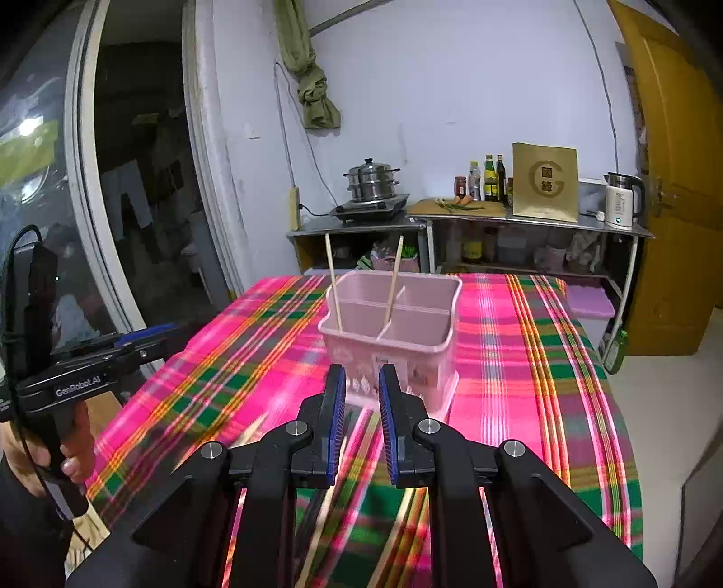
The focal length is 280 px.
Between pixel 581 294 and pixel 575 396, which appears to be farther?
pixel 581 294

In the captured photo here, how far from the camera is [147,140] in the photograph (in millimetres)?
1865

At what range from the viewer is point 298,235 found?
55.85 inches

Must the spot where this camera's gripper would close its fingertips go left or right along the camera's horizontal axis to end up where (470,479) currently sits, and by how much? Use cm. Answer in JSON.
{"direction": "right", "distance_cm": 2.6}

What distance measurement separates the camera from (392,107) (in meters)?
1.314

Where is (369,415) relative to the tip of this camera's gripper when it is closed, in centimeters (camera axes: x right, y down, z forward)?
(1.1, 9.9, 18.9)

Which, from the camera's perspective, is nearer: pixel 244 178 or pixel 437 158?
pixel 244 178

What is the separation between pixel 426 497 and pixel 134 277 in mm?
3297

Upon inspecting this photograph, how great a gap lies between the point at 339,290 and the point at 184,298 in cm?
293.9

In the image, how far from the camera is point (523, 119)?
1.048 m

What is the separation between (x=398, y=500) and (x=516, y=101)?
1.692m

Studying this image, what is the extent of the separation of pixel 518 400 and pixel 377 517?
21.4cm

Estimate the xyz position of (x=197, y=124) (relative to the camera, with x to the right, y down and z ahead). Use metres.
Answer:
(-0.769, -0.850, 0.950)

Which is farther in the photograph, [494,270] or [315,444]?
[494,270]

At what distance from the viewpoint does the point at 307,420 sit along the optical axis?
84mm

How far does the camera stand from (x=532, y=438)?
0.235 m

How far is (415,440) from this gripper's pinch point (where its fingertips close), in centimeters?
5.6

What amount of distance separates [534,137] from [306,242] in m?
1.425

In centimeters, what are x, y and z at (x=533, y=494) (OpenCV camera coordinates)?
(4.3, 4.7, 4.6)

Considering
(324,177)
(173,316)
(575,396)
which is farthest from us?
(173,316)

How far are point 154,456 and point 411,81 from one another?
72.02 inches

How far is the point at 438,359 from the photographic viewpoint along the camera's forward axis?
0.251 meters

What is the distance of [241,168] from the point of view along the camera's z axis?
1.103 metres

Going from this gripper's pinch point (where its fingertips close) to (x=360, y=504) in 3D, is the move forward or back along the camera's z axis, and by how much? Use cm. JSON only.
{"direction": "forward", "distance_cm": 8.9}

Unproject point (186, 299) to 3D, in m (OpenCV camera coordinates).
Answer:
(-1.870, -0.046, 2.594)

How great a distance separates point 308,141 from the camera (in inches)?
57.20

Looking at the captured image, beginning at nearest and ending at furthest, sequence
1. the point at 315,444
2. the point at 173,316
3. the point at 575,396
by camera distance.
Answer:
the point at 315,444 < the point at 575,396 < the point at 173,316
